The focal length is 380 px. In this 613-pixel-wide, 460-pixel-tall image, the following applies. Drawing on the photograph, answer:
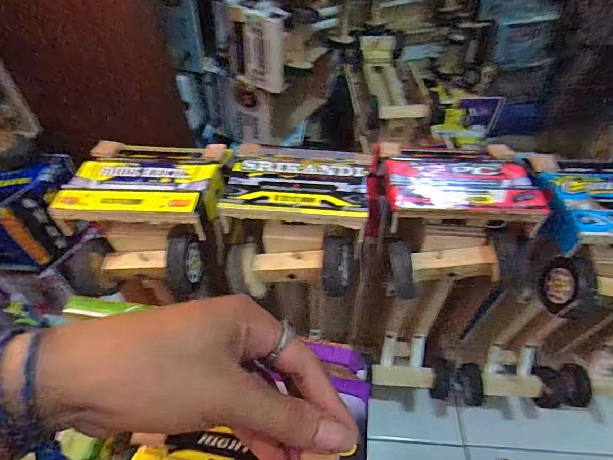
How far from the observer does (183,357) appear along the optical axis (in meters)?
0.171

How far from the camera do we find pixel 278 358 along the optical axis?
20.7 centimetres

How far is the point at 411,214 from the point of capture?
36.6 cm

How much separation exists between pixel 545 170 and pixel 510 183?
6.6cm

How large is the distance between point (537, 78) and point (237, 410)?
48.34 inches

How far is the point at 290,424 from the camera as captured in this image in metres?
0.184

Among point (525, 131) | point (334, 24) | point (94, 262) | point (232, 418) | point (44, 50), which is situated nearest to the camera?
point (232, 418)

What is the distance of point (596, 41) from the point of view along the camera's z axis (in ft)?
3.158

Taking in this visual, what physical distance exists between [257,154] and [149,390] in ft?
0.964

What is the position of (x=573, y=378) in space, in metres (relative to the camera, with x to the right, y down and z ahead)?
(0.400, 0.223, 0.577)

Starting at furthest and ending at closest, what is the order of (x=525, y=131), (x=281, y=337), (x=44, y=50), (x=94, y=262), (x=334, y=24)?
1. (x=525, y=131)
2. (x=334, y=24)
3. (x=44, y=50)
4. (x=94, y=262)
5. (x=281, y=337)

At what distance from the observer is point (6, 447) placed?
145 millimetres

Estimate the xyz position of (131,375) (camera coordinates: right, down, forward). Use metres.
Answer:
(-0.072, 0.060, 0.159)

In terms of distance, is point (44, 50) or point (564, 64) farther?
point (564, 64)

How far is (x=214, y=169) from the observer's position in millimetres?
397

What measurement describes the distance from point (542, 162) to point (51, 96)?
0.721 m

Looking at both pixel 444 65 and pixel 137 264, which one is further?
pixel 444 65

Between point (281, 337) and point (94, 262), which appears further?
point (94, 262)

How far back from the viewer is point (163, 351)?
0.549ft

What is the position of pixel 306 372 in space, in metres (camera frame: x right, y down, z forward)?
(0.000, 0.077, 0.208)

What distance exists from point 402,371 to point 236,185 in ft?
1.333

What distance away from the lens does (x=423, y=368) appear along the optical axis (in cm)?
59.8

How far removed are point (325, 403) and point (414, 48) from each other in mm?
1032
